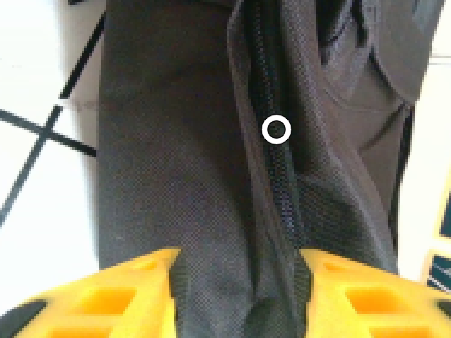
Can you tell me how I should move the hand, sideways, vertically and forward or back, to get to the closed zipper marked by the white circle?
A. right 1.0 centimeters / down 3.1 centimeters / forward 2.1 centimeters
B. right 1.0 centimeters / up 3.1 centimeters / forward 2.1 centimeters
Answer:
B.
